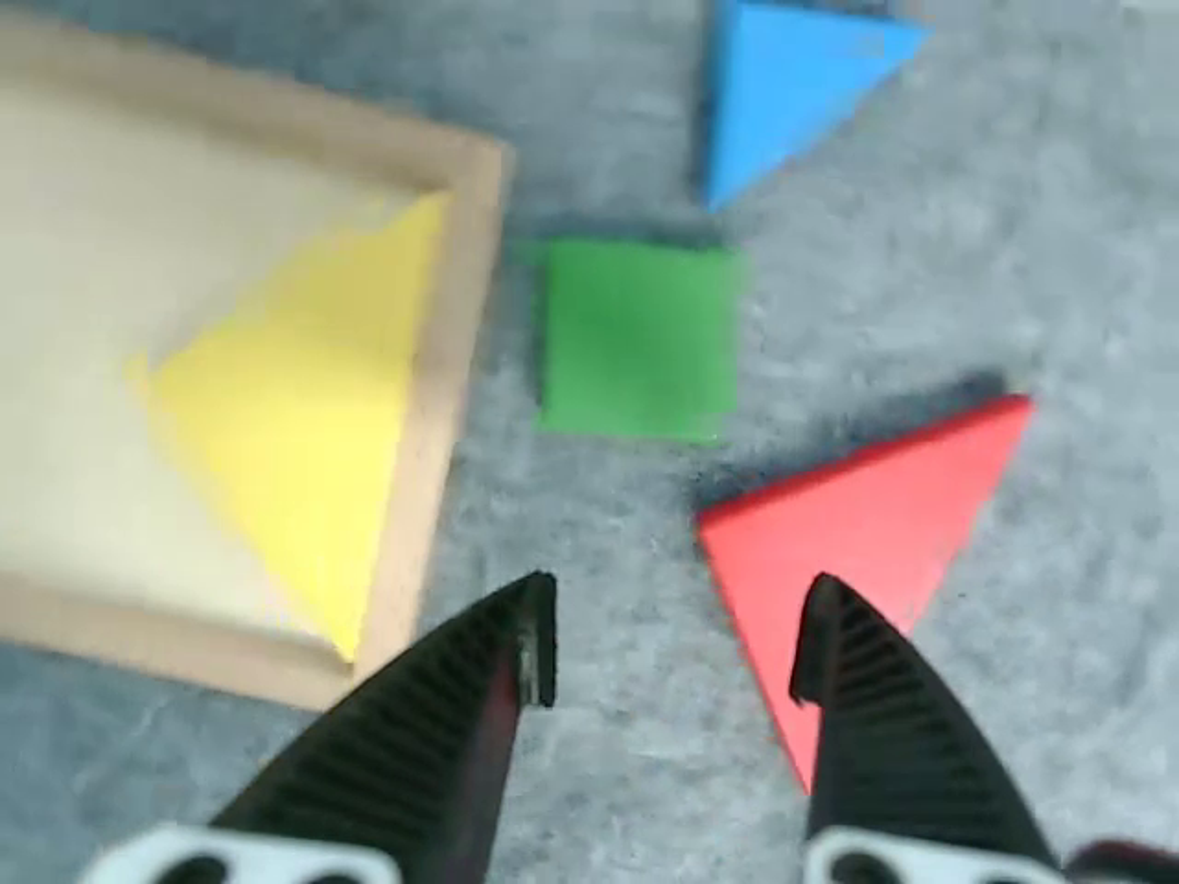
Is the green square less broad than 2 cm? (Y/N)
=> N
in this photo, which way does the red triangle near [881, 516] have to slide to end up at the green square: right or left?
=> left
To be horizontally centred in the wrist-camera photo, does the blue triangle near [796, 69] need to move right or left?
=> left
